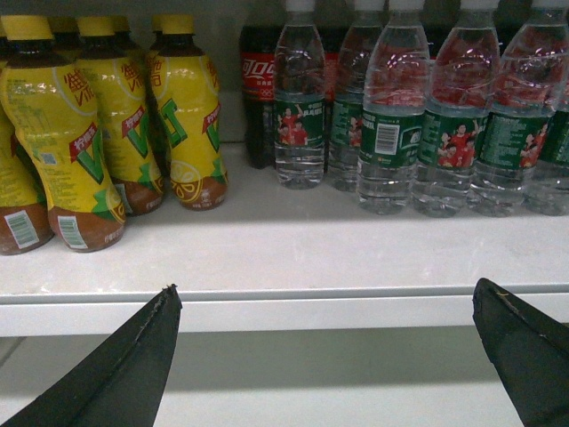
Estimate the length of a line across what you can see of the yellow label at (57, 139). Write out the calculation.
Real size ≈ 12.0 cm
Edge pixels: (40, 68), (75, 211)
Size in the image = √((75 − 40)² + (211 − 68)²) = 147 px
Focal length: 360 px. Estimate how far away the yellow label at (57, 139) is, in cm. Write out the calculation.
Depth = focal length × real size ÷ size in the image = 360 × 12.0 ÷ 147 = 29.4 cm
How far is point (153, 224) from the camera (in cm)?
40.2
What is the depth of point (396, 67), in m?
0.339
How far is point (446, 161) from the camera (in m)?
0.371
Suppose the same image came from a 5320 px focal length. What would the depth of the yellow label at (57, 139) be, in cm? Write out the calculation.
Depth = focal length × real size ÷ size in the image = 5320 × 12.0 ÷ 147 = 434.3 cm
